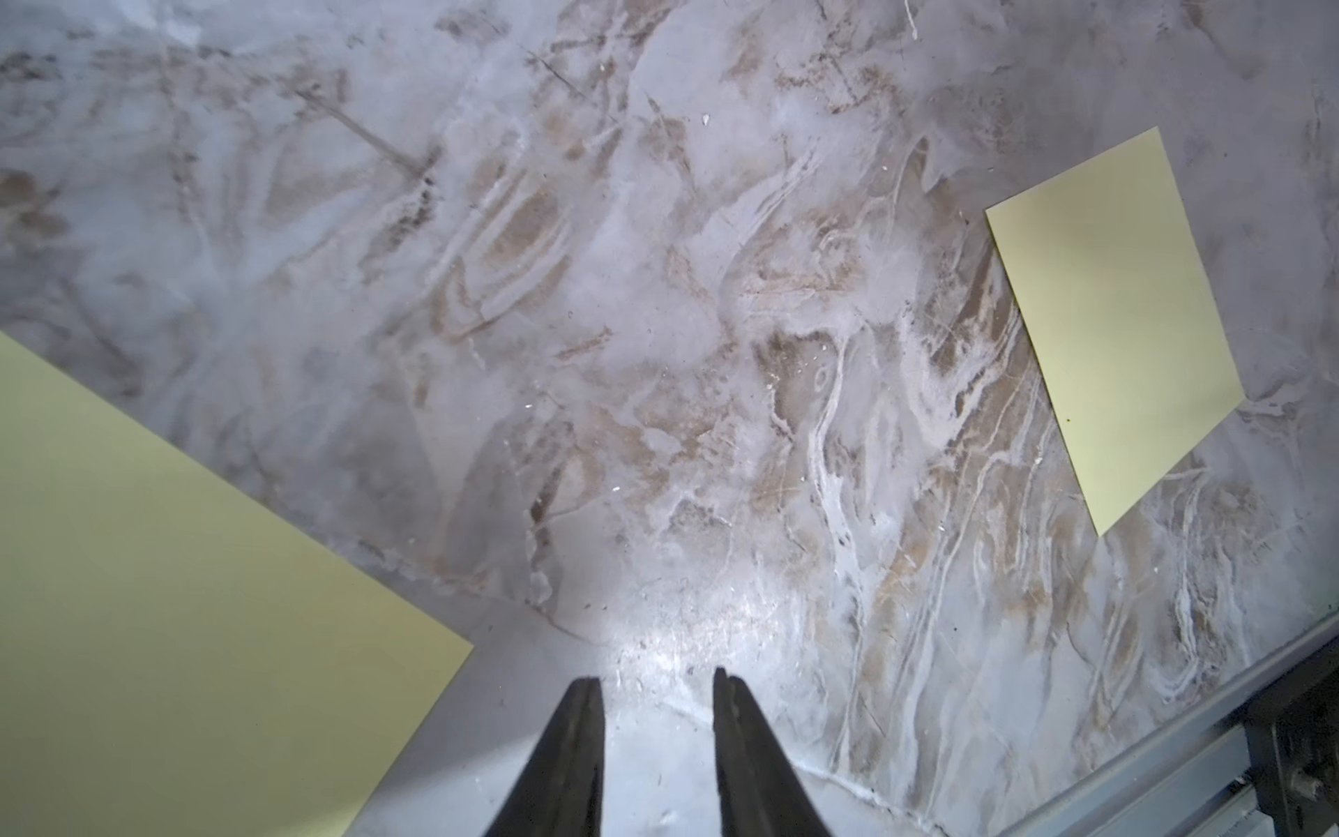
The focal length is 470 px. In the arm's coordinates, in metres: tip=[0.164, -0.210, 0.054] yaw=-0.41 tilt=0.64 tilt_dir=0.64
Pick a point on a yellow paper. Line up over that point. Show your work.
Yellow paper: at (1104, 268)
Spot straight below the gripper: (609, 622)
Offset right in the picture ≈ 0.238 m
Offset up in the picture ≈ 0.129 m
Picture right, in the arm's axes = (cos(yaw), sin(yaw)) = (cos(-0.41), sin(-0.41)) = (0.917, -0.399)
Picture up, in the arm's axes = (-sin(yaw), cos(yaw)) = (0.399, 0.917)
Move = offset right × picture right + offset up × picture up = 0.238 × (0.917, -0.399) + 0.129 × (0.399, 0.917) = (0.270, 0.023) m
New position = tip + move = (0.164, -0.210) + (0.270, 0.023) = (0.434, -0.187) m
Distance to move = √(0.270² + 0.023²) = 0.271 m
Lined up before moving (within 0.02 m)? 0.271 ≥ 0.02, so no
